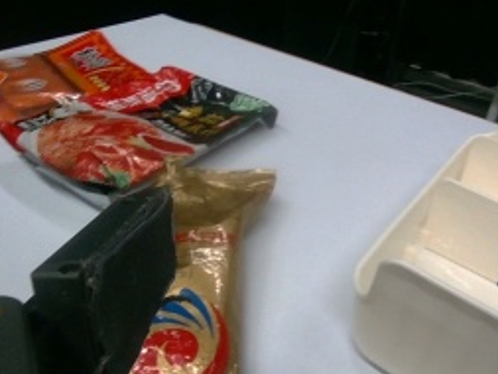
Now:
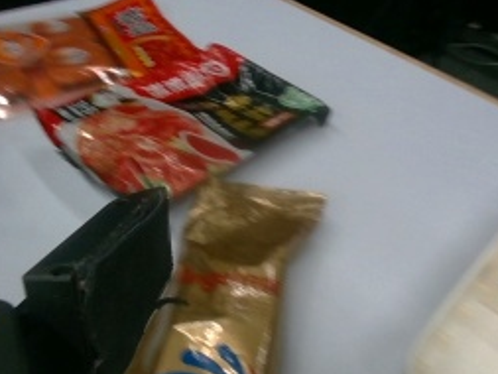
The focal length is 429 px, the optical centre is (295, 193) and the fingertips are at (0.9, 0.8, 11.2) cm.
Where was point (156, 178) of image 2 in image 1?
[116, 168]
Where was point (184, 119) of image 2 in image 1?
[140, 124]
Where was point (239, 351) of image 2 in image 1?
[201, 293]
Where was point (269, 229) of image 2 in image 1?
[224, 201]
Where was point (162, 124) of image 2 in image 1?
[119, 127]
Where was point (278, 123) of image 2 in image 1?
[229, 123]
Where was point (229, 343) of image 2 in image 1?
[191, 287]
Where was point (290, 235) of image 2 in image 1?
[244, 203]
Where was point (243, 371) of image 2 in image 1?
[206, 309]
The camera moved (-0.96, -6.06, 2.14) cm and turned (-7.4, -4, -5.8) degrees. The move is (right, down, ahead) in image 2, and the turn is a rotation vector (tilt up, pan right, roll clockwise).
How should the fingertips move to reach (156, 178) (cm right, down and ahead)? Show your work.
Match in image 1: (116, 168)
Lens distortion: small
Corrected for the turn = (116, 168) rotated by (7.4, 4, 5.8) degrees = (153, 97)
Shift in y = 97 - 178 = -81 px
Pixels from centre = 97 - 193 = -96 px
Depth = (focal length · move down - pixels from centre · move ahead) / shift = (429 · (-6.06) - (-96) · 2.14) / (-81) = (-2599.74 - (-205.44)) / (-81) = -2394.3 / (-81) = 29.6 cm
Right of the camera = (x - centre x) · depth / focal length = (156 - 295) · 29.6 / 429 = -9.6 cm
Down from the camera = (y - centre y) · depth / focal length = (178 - 193) · 29.6 / 429 = -1.0 cm
Offset = (right, down, depth) - fingertips = (-9.6, -1.0, 29.6) - (0.9, 0.8, 11.2) = (-10.5, -1.8, 18.4) cm
If I closed now, would that point be between the fingertips? no
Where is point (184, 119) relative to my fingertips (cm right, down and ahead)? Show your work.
Match in image 1: (140, 124)
Lens distortion: small
Corrected for the turn = (140, 124) rotated by (7.4, 4, 5.8) degrees = (179, 54)
Shift in y = 54 - 119 = -65 px
Pixels from centre = 54 - 193 = -139 px
Depth = (focal length · move down - pixels from centre · move ahead) / shift = (429 · (-6.06) - (-139) · 2.14) / (-65) = (-2599.74 - (-297.46)) / (-65) = -2302.28 / (-65) = 35.4 cm
Right of the camera = (x - centre x) · depth / focal length = (184 - 295) · 35.4 / 429 = -9.2 cm
Down from the camera = (y - centre y) · depth / focal length = (119 - 193) · 35.4 / 429 = -6.1 cm
Offset = (right, down, depth) - fingertips = (-9.2, -6.1, 35.4) - (0.9, 0.8, 11.2) = (-10.1, -6.9, 24.2) cm
If I closed now, would that point be between the fingertips? no
